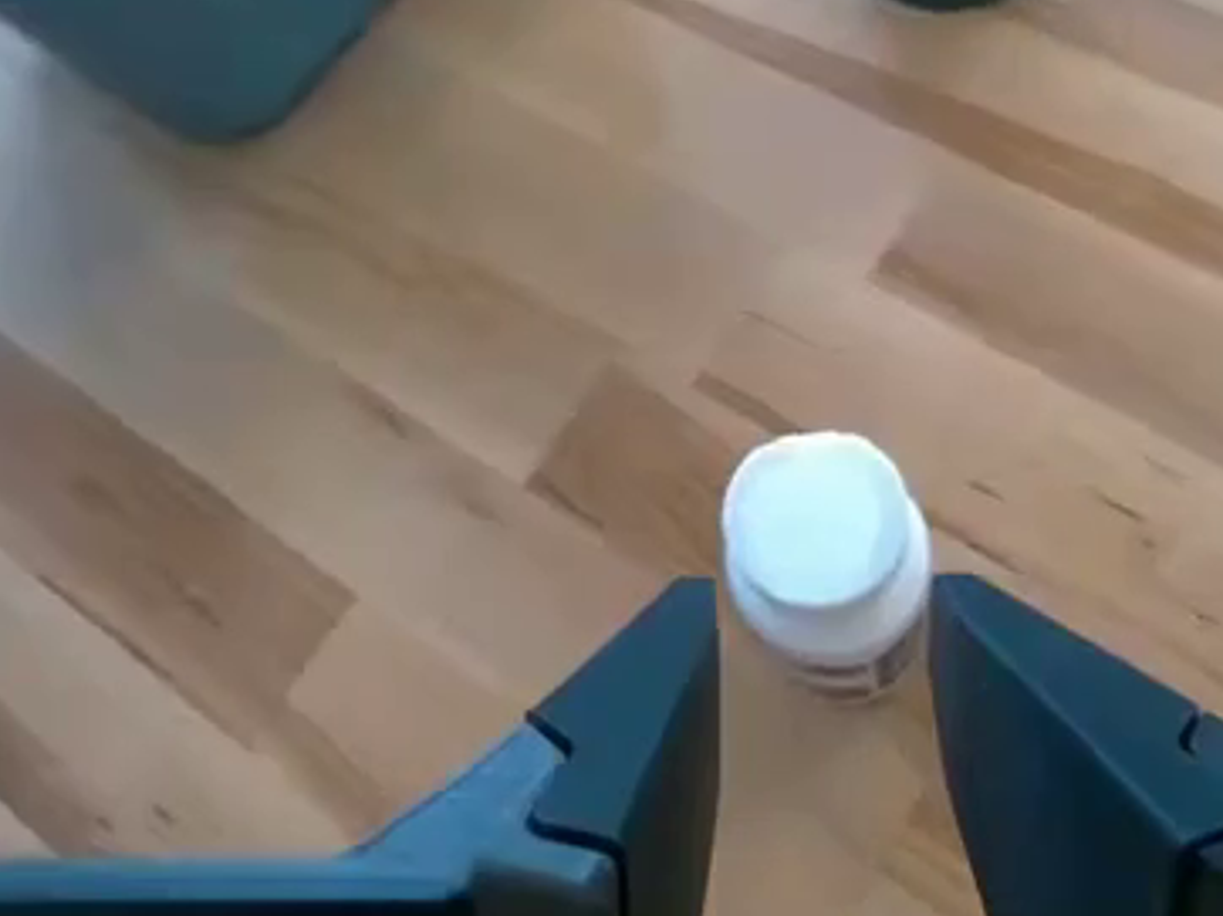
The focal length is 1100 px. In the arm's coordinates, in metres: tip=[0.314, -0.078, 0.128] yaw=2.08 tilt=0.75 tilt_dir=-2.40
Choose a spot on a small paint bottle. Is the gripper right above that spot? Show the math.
Small paint bottle: at (822, 569)
Where the gripper would land: (921, 738)
Gap right in the image ≈ -0.008 m
Gap up in the image ≈ 0.015 m
Image right, in the arm's axes = (cos(yaw), sin(yaw)) = (cos(2.08), sin(2.08)) = (-0.487, 0.873)
Image up, in the arm's axes = (-sin(yaw), cos(yaw)) = (-0.873, -0.487)
Move = gap right · image right + gap up · image up = -0.008 · (-0.487, 0.873) + 0.015 · (-0.873, -0.487) = (-0.009, -0.014) m
Target = tip + move = (0.314, -0.078) + (-0.009, -0.014) = (0.305, -0.092) m
Distance to move = √((-0.009)² + (-0.014)²) = 0.017 m
Lined up (within 0.02 m)? 0.017 < 0.02, so yes
